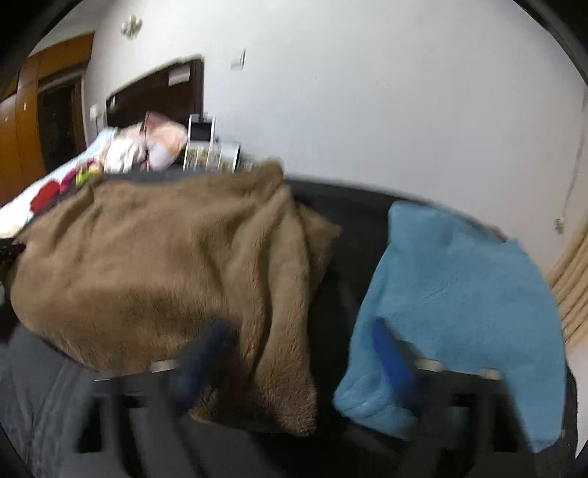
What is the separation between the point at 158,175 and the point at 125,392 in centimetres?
47.9

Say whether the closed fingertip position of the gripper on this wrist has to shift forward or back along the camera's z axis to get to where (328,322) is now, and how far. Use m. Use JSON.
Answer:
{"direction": "forward", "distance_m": 0.051}

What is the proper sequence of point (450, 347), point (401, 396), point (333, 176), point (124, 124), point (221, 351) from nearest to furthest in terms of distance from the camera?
point (401, 396) → point (221, 351) → point (450, 347) → point (333, 176) → point (124, 124)

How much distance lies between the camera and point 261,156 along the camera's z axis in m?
0.979

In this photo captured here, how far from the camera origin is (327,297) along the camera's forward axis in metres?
0.199

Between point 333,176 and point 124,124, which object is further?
point 124,124

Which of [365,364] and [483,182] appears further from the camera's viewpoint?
[483,182]

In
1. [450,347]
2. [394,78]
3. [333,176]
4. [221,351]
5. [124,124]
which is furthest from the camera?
[124,124]

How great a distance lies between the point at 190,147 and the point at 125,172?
42.3 cm

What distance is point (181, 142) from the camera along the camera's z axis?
0.904 metres

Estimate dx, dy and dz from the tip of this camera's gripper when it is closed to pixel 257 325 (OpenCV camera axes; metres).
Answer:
(-0.024, 0.002, -0.002)

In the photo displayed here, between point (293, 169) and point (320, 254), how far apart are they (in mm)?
849

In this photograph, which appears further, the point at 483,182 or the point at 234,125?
the point at 234,125

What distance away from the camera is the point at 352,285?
0.212 m

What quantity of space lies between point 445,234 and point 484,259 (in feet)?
0.187

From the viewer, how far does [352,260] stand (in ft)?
0.782

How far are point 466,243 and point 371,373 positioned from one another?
185mm

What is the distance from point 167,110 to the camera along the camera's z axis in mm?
1006

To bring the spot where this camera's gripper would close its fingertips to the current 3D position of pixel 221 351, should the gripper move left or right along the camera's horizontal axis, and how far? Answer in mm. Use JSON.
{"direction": "left", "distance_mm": 34}

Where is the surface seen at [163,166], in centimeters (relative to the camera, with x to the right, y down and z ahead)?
(-65.0, -45.6, 90.6)

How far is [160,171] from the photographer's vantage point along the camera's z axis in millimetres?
413

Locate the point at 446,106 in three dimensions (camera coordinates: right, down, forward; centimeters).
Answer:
(50.7, -51.9, 50.8)

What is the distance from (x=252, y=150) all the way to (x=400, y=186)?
0.687 metres

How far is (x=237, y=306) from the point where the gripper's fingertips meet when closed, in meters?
0.040

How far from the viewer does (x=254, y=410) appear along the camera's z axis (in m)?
0.098

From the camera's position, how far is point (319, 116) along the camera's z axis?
75.8 centimetres

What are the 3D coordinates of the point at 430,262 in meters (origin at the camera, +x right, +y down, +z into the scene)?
(0.116, 0.002, 0.173)
